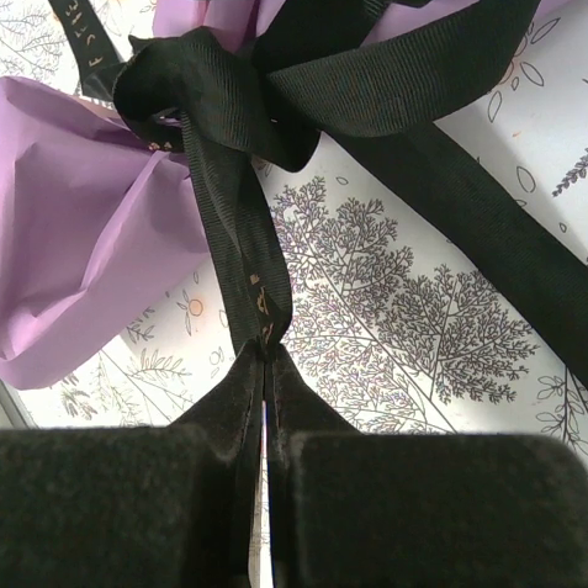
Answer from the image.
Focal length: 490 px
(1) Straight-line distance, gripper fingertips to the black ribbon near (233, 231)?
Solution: approx 3.8cm
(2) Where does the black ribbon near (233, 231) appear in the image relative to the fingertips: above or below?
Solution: above
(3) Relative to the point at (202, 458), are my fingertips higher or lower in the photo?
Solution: higher
